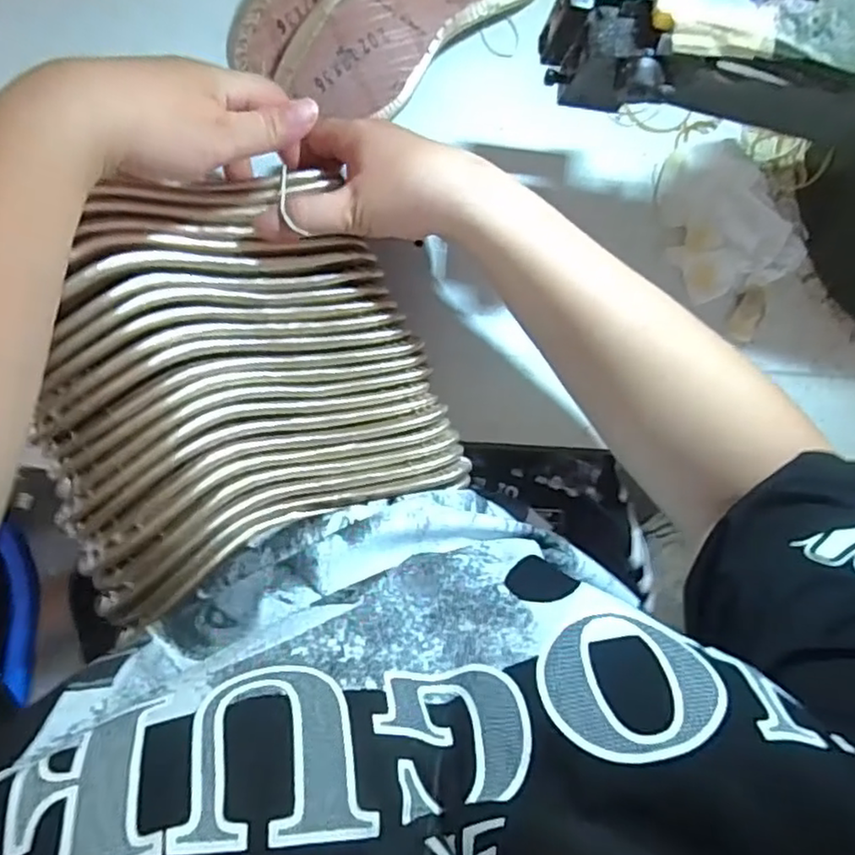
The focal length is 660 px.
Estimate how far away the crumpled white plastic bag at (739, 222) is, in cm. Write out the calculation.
Endpoints: (691, 146), (760, 287)
Actual size ≈ 11.2 cm
Size in pixels = √((760 - 691)² + (287 - 146)²) = 157 px
Distance from the camera = focal length · actual size / size in pixels = 660 · 11.2 / 157 = 47.1 cm
